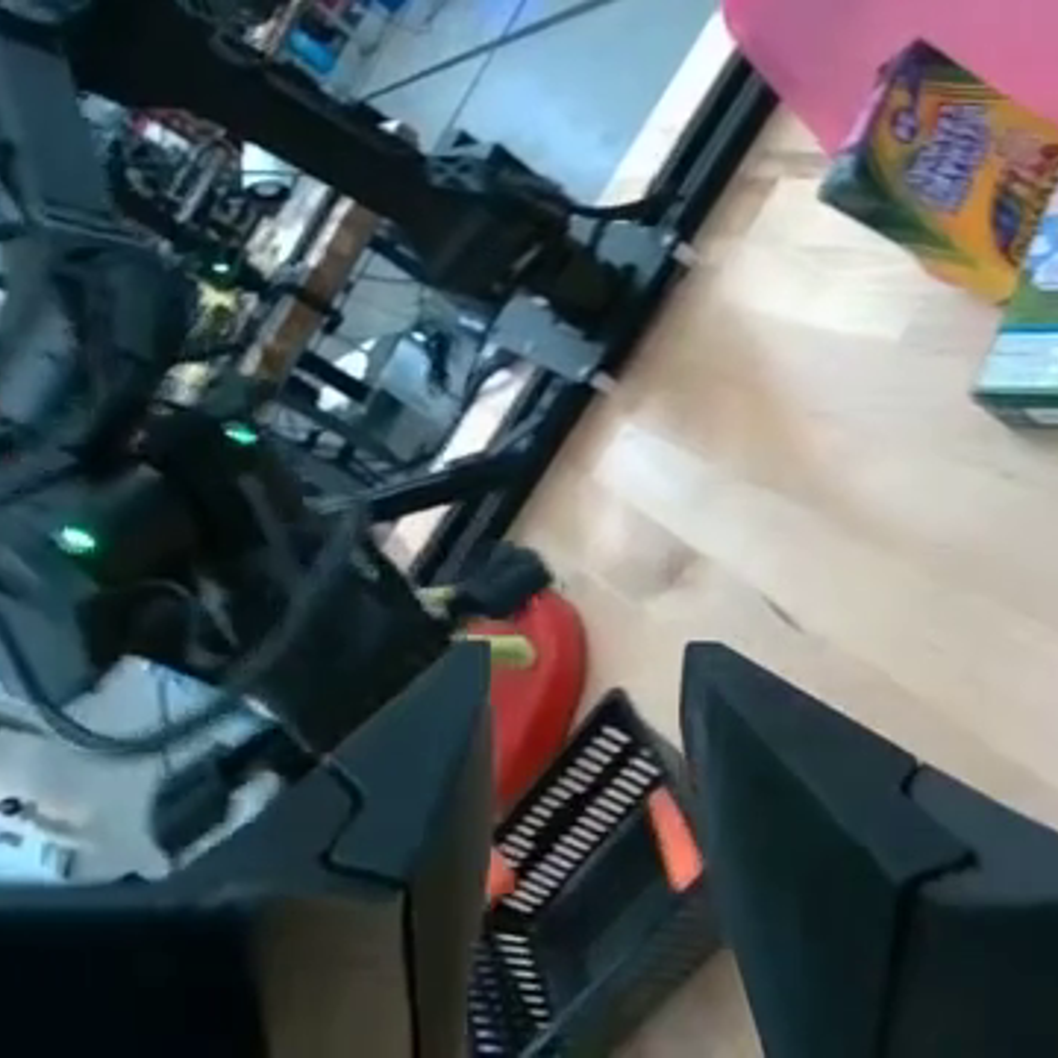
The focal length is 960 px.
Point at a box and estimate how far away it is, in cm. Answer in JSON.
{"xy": [947, 166], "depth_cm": 39.4}
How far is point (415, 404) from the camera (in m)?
3.027
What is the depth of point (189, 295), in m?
0.351
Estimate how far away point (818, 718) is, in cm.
8.3
